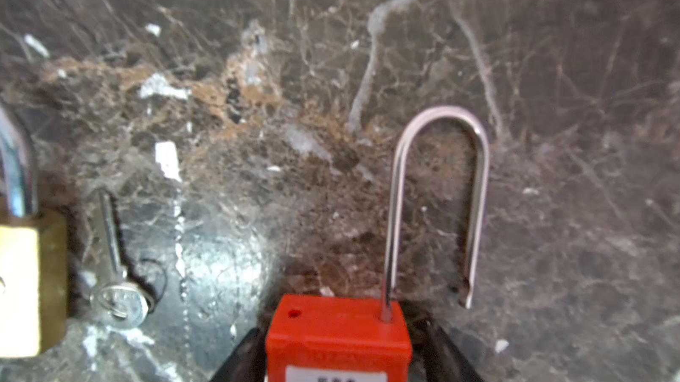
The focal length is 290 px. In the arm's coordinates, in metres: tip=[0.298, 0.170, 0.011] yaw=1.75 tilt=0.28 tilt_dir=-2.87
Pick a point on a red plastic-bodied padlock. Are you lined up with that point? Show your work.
Red plastic-bodied padlock: at (338, 344)
Going straight down, the gripper lands at: (340, 344)
Gap right in the picture ≈ 0.000 m
Gap up in the picture ≈ 0.014 m
Picture right, in the arm's axes = (cos(yaw), sin(yaw)) = (cos(1.75), sin(1.75)) = (-0.178, 0.984)
Picture up, in the arm's axes = (-sin(yaw), cos(yaw)) = (-0.984, -0.178)
Move = gap right × picture right + gap up × picture up = 0.000 × (-0.178, 0.984) + 0.014 × (-0.984, -0.178) = (-0.014, -0.002) m
Goal = tip + move = (0.298, 0.170) + (-0.014, -0.002) = (0.284, 0.168) m
Length of the move = √((-0.014)² + (-0.002)²) = 0.014 m
Lined up (within 0.02 m)? 0.014 < 0.02, so yes
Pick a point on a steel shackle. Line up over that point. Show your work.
Steel shackle: at (440, 112)
Going straight down, the gripper lands at: (340, 344)
Gap right in the picture ≈ 0.029 m
Gap up in the picture ≈ 0.071 m
Picture right, in the arm's axes = (cos(yaw), sin(yaw)) = (cos(1.75), sin(1.75)) = (-0.178, 0.984)
Picture up, in the arm's axes = (-sin(yaw), cos(yaw)) = (-0.984, -0.178)
Move = gap right × picture right + gap up × picture up = 0.029 × (-0.178, 0.984) + 0.071 × (-0.984, -0.178) = (-0.075, 0.016) m
Goal = tip + move = (0.298, 0.170) + (-0.075, 0.016) = (0.223, 0.186) m
Length of the move = √((-0.075)² + 0.016²) = 0.077 m
Already lined up (within 0.02 m)? 0.077 ≥ 0.02, so no
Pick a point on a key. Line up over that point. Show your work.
Key: at (123, 303)
Going straight down, the gripper lands at: (340, 344)
Gap right in the picture ≈ -0.071 m
Gap up in the picture ≈ 0.014 m
Picture right, in the arm's axes = (cos(yaw), sin(yaw)) = (cos(1.75), sin(1.75)) = (-0.178, 0.984)
Picture up, in the arm's axes = (-sin(yaw), cos(yaw)) = (-0.984, -0.178)
Move = gap right × picture right + gap up × picture up = -0.071 × (-0.178, 0.984) + 0.014 × (-0.984, -0.178) = (-0.001, -0.072) m
Goal = tip + move = (0.298, 0.170) + (-0.001, -0.072) = (0.297, 0.098) m
Length of the move = √((-0.001)² + (-0.072)²) = 0.072 m
Already lined up (within 0.02 m)? 0.072 ≥ 0.02, so no
